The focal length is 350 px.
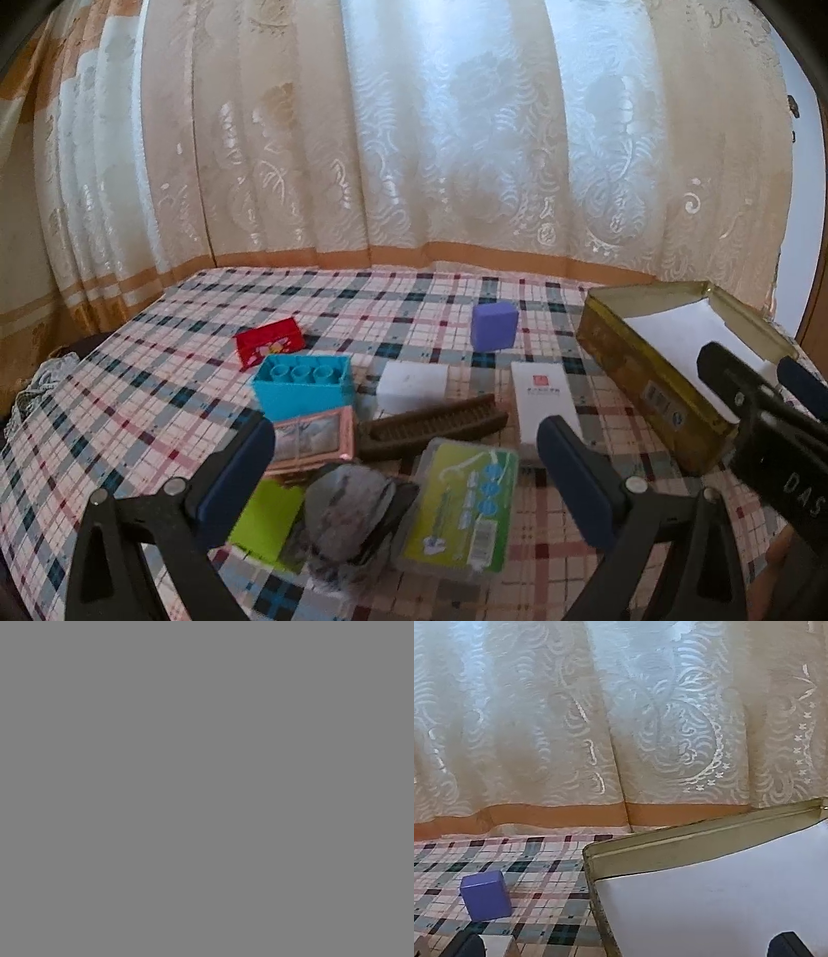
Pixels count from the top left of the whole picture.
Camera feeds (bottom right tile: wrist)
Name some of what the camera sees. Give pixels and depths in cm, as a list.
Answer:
- patterned curtain (621, 646): 35.9 cm

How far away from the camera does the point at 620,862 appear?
0.299 m

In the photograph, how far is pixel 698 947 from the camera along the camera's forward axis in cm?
21.8

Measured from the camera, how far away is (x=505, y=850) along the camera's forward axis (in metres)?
0.404

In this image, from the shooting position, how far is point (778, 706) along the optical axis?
35.2cm

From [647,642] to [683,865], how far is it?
236 mm

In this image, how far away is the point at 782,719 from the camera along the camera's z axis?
0.355 metres

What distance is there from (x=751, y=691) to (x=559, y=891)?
0.967 ft

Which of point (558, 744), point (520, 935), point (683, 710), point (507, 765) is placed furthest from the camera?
point (507, 765)

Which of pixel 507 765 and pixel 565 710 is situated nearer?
pixel 565 710

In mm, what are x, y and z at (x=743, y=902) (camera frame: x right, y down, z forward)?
(102, 92, 260)

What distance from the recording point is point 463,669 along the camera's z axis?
407 millimetres

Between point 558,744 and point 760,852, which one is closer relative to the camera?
point 760,852

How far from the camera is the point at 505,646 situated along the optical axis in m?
0.377

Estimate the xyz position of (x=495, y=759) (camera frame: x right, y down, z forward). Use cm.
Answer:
(-16.8, -4.3, 43.9)

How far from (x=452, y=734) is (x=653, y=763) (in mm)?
263

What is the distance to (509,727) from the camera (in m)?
0.414

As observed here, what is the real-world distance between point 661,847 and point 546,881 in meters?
0.121
